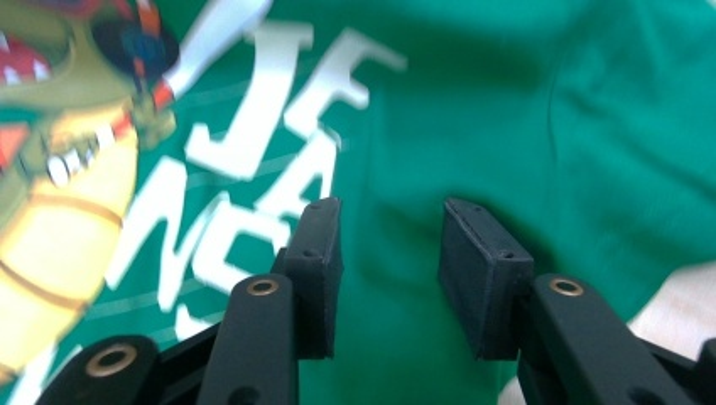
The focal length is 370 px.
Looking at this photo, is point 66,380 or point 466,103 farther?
point 466,103

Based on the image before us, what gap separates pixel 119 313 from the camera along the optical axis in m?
0.10

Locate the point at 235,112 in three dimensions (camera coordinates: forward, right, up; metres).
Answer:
(0.118, -0.039, 0.029)

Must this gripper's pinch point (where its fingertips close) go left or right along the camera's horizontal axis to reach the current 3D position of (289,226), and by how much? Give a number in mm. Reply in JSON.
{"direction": "left", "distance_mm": 28}

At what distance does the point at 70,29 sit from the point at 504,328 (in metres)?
0.17

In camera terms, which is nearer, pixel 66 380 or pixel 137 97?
pixel 66 380

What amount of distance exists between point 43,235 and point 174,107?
0.06m

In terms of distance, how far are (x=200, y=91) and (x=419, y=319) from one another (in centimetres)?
10.1

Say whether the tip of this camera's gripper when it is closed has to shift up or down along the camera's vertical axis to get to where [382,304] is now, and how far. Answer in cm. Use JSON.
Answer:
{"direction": "down", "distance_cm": 2.1}

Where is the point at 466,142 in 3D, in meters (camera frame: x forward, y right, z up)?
(0.111, 0.033, 0.018)

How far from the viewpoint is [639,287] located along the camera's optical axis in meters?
0.10

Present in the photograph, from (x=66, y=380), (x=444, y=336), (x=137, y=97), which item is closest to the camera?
(x=66, y=380)

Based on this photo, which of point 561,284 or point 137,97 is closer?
point 561,284

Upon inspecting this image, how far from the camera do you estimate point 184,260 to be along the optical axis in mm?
105

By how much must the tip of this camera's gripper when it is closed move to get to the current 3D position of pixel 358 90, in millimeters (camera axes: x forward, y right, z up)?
(7, -8, 43)

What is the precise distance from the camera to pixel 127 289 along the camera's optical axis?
103mm

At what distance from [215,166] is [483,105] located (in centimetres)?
8.5

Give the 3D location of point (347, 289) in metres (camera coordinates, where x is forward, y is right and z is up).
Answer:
(0.104, -0.003, -0.025)

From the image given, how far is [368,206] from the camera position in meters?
0.11

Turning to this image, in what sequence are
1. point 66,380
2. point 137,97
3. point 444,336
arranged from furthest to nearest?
point 137,97, point 444,336, point 66,380

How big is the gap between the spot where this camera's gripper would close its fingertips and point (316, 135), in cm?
3.5

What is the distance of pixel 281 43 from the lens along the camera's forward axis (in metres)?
0.12

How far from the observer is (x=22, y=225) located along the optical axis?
0.364 feet

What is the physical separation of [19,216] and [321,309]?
106mm

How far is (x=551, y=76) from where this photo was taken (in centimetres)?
11.3

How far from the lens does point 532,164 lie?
104 millimetres

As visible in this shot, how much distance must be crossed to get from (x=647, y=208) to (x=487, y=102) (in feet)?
0.17
